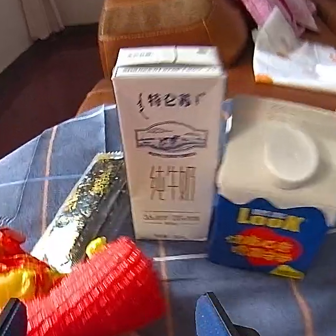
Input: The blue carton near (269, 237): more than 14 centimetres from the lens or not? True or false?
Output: True.
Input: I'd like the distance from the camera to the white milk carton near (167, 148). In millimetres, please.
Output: Approximately 179 millimetres.
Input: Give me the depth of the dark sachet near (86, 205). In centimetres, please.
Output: Approximately 23.4 centimetres.
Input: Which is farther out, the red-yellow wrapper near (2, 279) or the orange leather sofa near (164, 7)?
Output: The orange leather sofa.
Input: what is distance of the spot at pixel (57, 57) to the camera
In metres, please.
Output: Approximately 2.160 metres.
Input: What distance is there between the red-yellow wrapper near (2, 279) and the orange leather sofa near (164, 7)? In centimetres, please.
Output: Approximately 91.8 centimetres.
